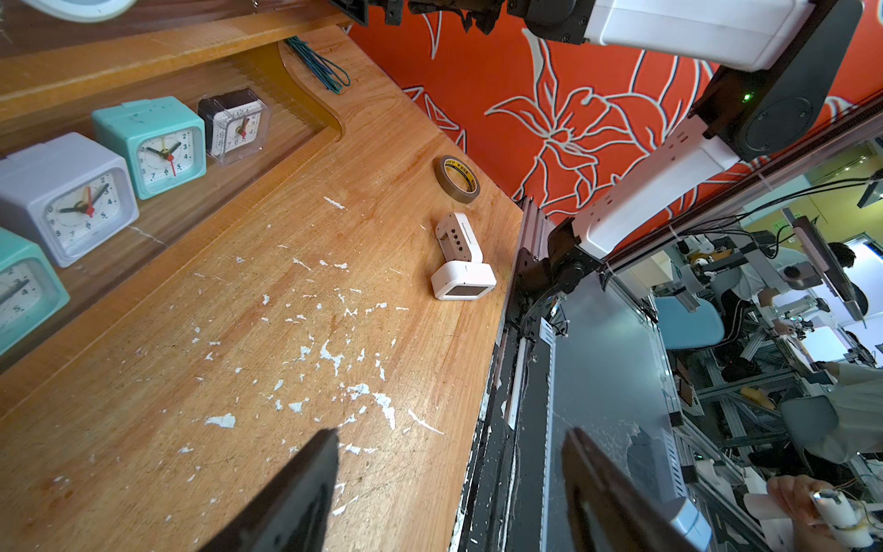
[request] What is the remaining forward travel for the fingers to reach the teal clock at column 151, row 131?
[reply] Roughly 7.3in ahead of the tips.
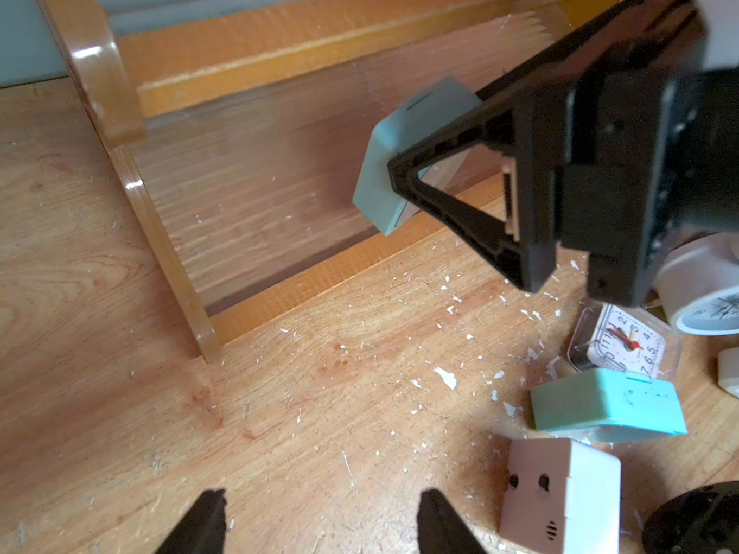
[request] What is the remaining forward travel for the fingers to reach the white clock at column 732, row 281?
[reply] Roughly 6.9in ahead of the tips.
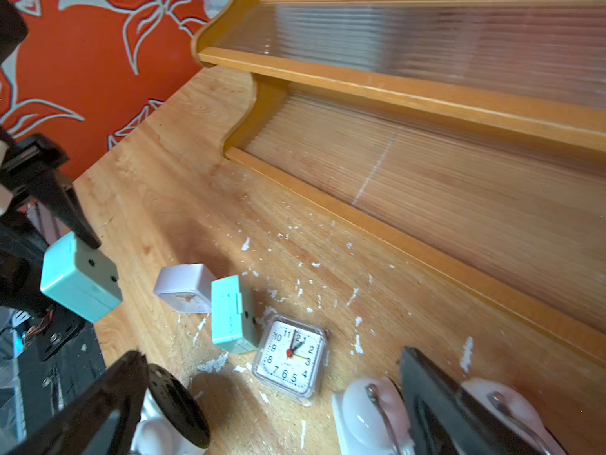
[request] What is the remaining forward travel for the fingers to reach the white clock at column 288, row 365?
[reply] Roughly 4.0in ahead of the tips.
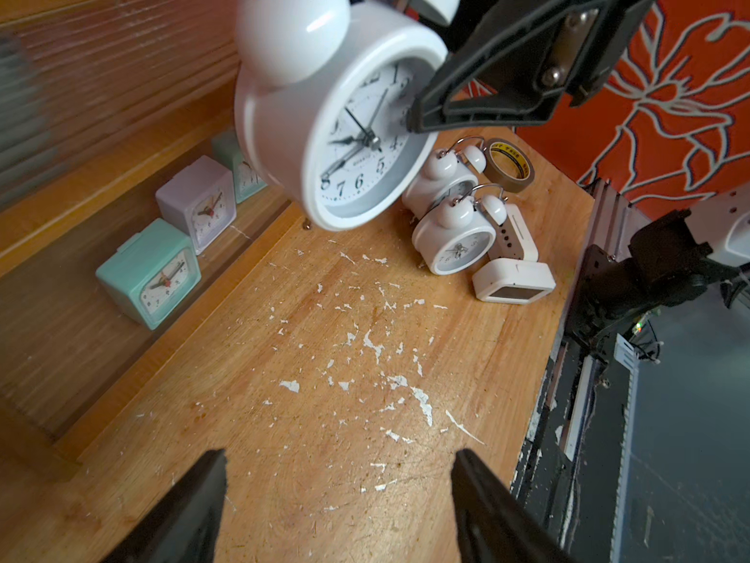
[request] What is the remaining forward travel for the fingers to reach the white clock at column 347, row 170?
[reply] Roughly 3.7in ahead of the tips.
